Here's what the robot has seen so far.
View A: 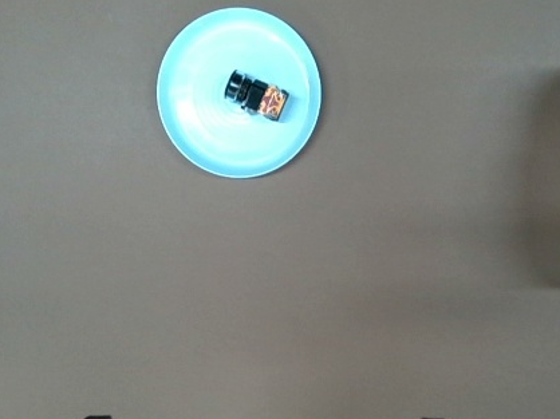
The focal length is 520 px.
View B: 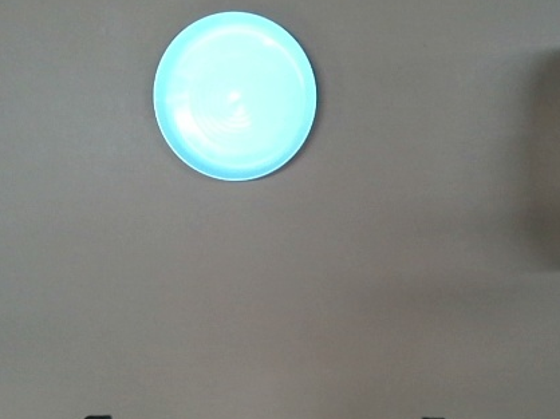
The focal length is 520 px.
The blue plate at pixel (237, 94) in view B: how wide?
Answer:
0.185 meters
